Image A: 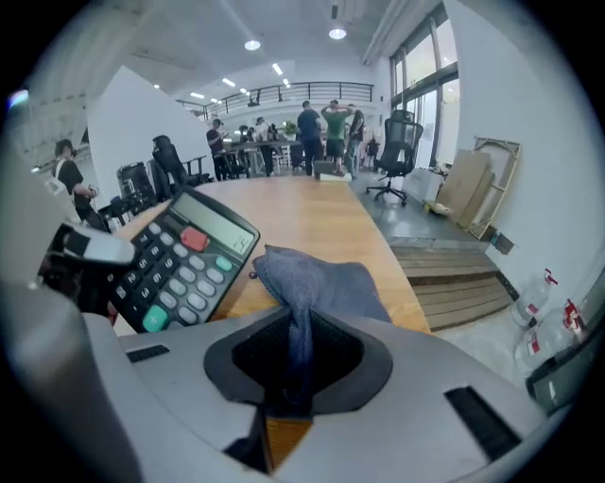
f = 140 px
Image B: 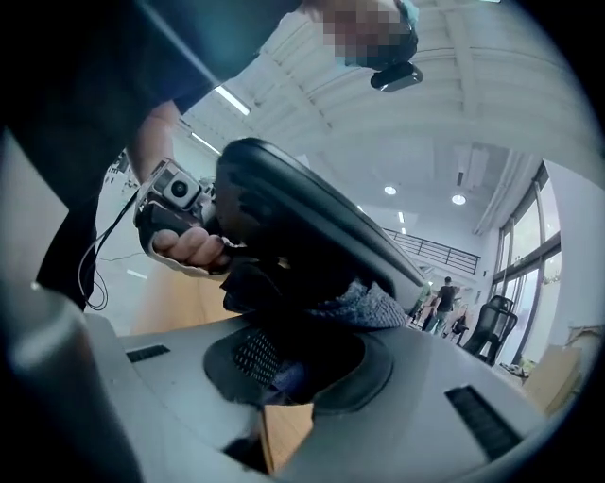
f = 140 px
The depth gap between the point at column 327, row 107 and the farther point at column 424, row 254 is 123.3 inches.
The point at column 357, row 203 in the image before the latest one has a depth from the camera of 16.3 inches.
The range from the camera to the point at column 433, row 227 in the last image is 192.7 inches.
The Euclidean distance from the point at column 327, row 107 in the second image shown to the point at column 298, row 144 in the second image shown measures 43.7 inches.
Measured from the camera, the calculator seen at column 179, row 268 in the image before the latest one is 4.4 inches away.
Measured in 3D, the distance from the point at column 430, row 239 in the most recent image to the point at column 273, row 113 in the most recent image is 288.8 inches.
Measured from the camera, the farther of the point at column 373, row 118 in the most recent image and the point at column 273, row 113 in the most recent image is the point at column 273, row 113 in the most recent image.
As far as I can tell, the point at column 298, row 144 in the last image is 103.7 inches from the camera.
